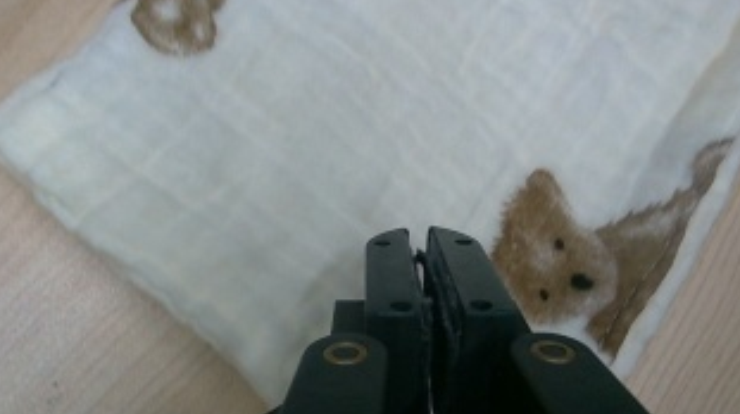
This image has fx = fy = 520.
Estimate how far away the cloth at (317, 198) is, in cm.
12.8
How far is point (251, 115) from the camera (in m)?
0.123
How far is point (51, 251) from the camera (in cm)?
11.0
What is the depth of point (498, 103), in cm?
13.3
